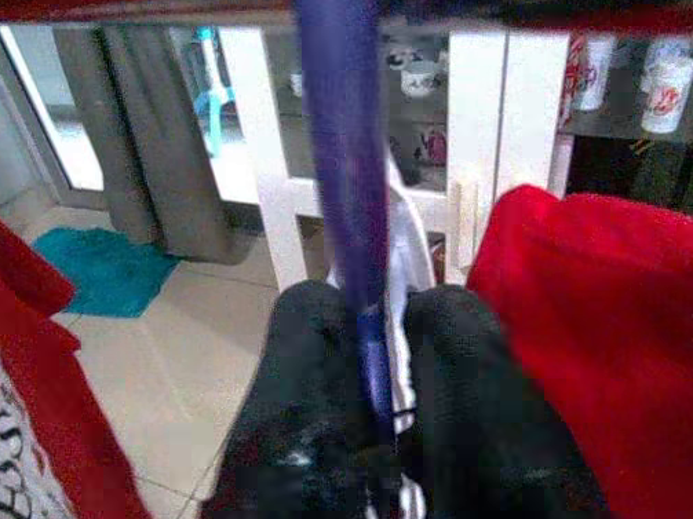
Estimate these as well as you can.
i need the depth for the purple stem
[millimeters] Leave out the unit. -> 72
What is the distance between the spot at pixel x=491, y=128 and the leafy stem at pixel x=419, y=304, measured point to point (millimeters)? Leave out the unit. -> No leafy stem visible
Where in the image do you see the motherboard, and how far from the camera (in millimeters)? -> Not in view
